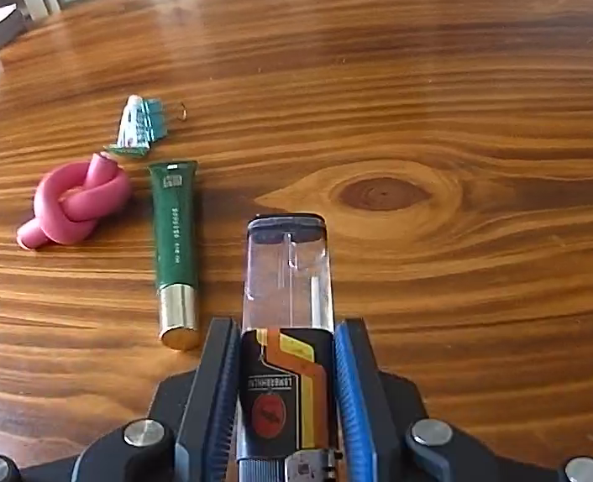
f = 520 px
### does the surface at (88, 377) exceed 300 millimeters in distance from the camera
no

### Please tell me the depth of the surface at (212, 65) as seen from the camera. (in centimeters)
40.5 centimeters

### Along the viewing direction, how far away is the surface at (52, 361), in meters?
0.223 meters

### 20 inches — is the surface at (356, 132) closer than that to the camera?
yes

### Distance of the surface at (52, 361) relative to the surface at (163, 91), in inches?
9.5 inches

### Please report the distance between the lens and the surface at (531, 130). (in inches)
11.0 inches

